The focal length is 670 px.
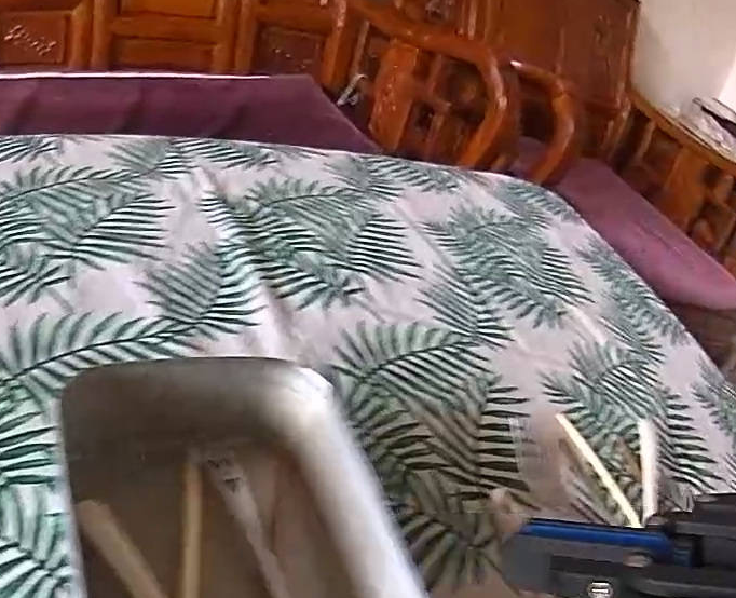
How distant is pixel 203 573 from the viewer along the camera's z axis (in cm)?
25.2

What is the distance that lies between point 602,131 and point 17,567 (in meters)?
1.73

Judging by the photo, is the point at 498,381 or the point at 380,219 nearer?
the point at 498,381

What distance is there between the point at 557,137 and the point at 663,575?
2.822 ft

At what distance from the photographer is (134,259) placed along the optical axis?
16.83 inches

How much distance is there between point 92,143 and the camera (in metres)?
0.56

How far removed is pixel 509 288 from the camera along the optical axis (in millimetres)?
577

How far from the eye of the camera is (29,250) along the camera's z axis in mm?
402

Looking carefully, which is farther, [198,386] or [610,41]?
[610,41]

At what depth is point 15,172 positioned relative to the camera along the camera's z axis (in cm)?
48.6

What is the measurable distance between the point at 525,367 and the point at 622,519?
133 millimetres

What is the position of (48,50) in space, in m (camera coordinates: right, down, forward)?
(-0.532, -0.487, 1.060)

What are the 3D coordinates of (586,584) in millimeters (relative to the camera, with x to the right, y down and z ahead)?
(68, 76, 173)

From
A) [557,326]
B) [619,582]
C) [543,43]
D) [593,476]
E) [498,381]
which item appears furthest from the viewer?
[543,43]

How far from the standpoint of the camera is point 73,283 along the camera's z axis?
387 mm

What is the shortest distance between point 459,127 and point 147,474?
795 mm

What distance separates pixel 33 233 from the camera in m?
0.42
